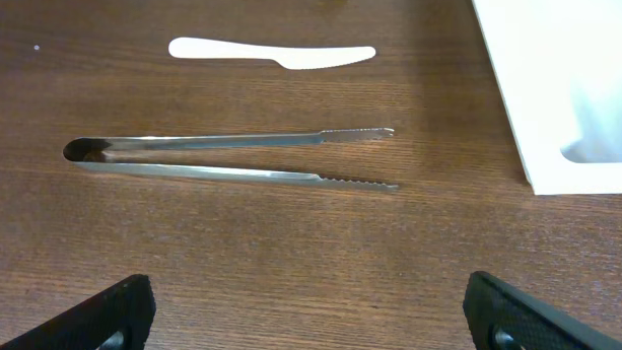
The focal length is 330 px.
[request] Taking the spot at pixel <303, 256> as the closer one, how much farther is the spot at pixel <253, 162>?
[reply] Just about 1.3 inches.
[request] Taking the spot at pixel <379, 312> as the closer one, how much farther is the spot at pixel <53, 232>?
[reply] Just about 1.7 inches.
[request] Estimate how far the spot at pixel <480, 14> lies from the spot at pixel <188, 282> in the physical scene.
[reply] approx 9.6 inches
